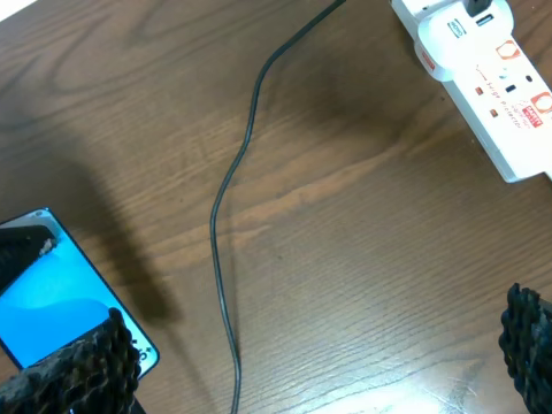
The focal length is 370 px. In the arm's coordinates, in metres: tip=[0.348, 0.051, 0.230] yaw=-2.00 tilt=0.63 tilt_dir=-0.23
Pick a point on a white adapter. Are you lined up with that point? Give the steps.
White adapter: at (472, 55)
Where the gripper would land if it went straight down: (344, 294)
Error right in the picture ≈ 0.103 m
Error up in the picture ≈ 0.184 m
Picture right, in the arm's axes = (cos(yaw), sin(yaw)) = (cos(-2.00), sin(-2.00)) = (-0.416, -0.909)
Picture up, in the arm's axes = (-sin(yaw), cos(yaw)) = (0.909, -0.416)
Move = error right × picture right + error up × picture up = 0.103 × (-0.416, -0.909) + 0.184 × (0.909, -0.416) = (0.124, -0.170) m
Goal = tip + move = (0.348, 0.051) + (0.124, -0.170) = (0.472, -0.119) m
Distance to move = √(0.124² + (-0.170)²) = 0.210 m
Lined up (within 0.02 m)? 0.210 ≥ 0.02, so no
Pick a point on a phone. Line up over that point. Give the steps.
Phone: at (54, 304)
Where the gripper would land if it went straight down: (344, 294)
Error right in the picture ≈ -0.207 m
Error up in the picture ≈ -0.007 m
Picture right, in the arm's axes = (cos(yaw), sin(yaw)) = (cos(-2.00), sin(-2.00)) = (-0.416, -0.909)
Picture up, in the arm's axes = (-sin(yaw), cos(yaw)) = (0.909, -0.416)
Move = error right × picture right + error up × picture up = -0.207 × (-0.416, -0.909) + (-0.007) × (0.909, -0.416) = (0.080, 0.191) m
Goal = tip + move = (0.348, 0.051) + (0.080, 0.191) = (0.428, 0.242) m
Distance to move = √(0.080² + 0.191²) = 0.207 m
Lined up before the move (within 0.02 m)? 0.207 ≥ 0.02, so no
